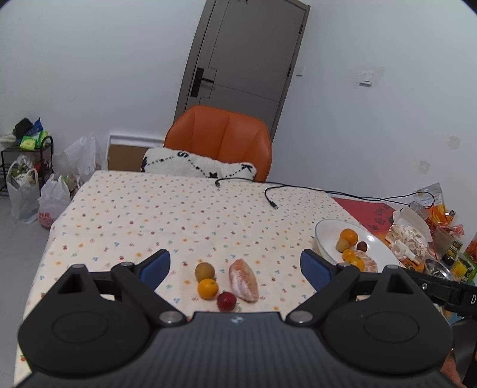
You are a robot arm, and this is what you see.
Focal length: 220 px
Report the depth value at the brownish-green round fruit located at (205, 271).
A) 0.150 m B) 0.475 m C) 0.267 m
C) 0.267 m
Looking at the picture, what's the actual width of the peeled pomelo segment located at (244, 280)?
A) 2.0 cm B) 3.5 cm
B) 3.5 cm
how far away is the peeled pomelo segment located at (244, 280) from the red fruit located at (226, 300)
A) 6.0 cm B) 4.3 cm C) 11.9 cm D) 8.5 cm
B) 4.3 cm
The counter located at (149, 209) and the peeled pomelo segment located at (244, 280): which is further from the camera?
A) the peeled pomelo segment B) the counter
B) the counter
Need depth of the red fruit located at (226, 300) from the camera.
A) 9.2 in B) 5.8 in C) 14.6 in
A) 9.2 in
